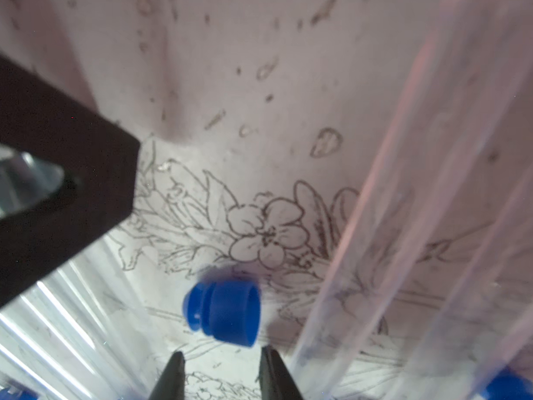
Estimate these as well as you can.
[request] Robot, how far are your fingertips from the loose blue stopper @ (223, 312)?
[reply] 1.0 in
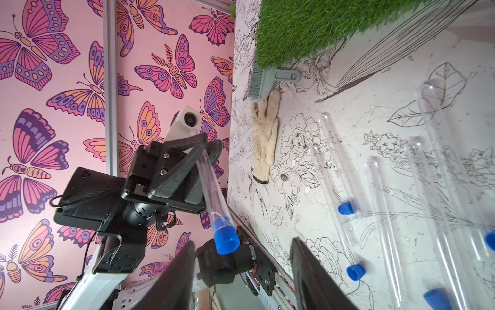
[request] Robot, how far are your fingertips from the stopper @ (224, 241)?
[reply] 0.9 in
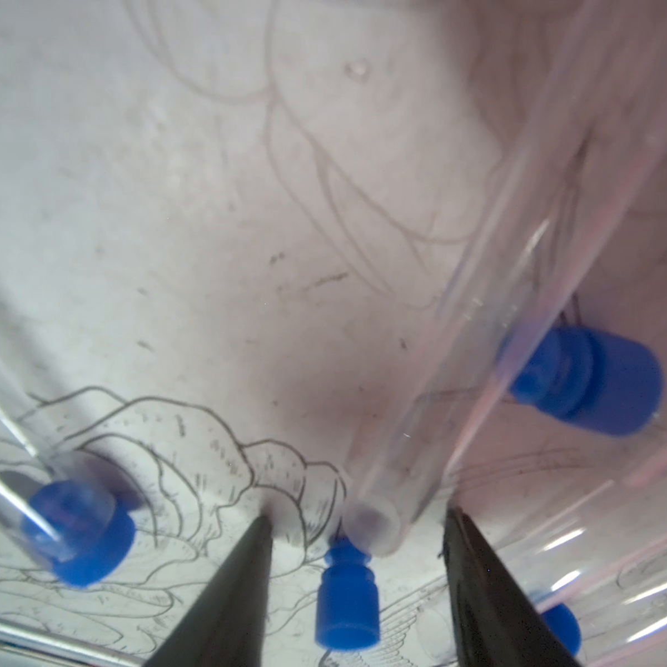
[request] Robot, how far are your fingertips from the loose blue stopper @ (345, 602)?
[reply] 0.5 in
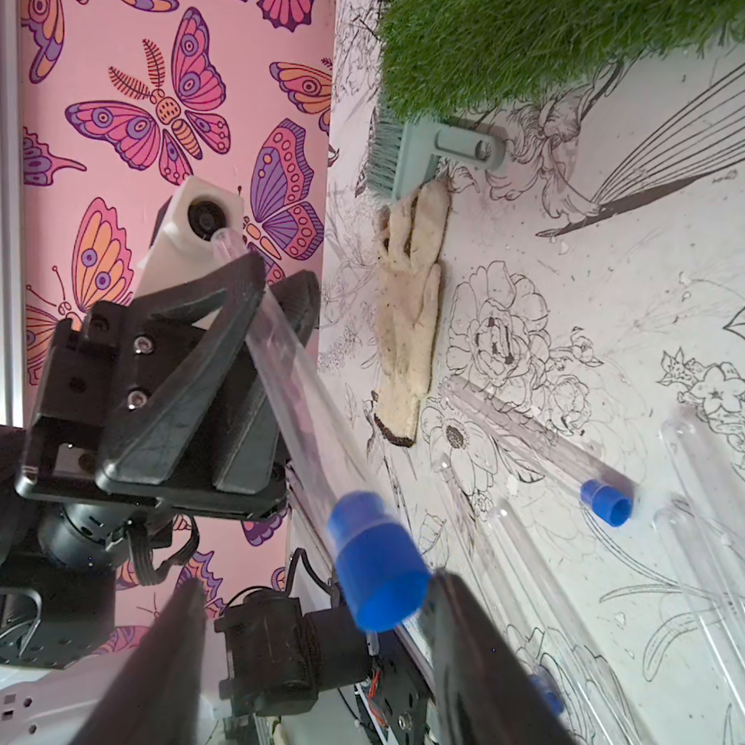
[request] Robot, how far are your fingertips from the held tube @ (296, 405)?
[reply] 1.8 in
